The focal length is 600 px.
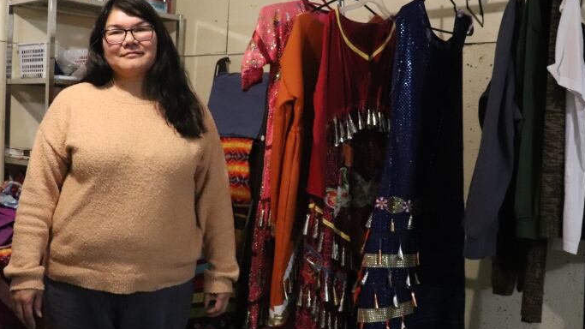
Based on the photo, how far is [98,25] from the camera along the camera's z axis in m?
1.55

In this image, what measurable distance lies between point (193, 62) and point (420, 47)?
156 centimetres

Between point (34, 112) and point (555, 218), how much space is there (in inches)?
87.0

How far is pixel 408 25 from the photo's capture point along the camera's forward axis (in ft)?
5.52

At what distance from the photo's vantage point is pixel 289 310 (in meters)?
1.94

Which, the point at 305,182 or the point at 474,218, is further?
the point at 305,182

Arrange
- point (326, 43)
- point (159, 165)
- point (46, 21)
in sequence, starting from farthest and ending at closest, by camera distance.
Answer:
point (46, 21), point (326, 43), point (159, 165)

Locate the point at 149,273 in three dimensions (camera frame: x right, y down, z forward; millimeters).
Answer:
(-346, 264, 1462)

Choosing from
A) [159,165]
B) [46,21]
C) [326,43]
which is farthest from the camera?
[46,21]

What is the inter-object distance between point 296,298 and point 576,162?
91cm

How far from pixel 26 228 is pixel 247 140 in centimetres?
106

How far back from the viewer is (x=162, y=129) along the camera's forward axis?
151 cm

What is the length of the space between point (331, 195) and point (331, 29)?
50 cm

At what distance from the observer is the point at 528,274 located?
1619 millimetres

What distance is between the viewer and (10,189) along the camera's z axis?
7.51 ft

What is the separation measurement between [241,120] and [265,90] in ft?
0.50

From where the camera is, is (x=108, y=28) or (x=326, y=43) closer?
(x=108, y=28)

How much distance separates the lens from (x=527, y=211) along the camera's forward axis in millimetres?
1560

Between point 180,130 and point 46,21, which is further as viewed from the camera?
point 46,21

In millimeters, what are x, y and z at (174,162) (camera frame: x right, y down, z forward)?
(-292, -5, 1489)

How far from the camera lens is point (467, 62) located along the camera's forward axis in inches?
84.1

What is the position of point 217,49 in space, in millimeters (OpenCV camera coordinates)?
(-360, -550, 2867)

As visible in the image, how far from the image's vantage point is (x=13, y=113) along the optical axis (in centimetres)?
264
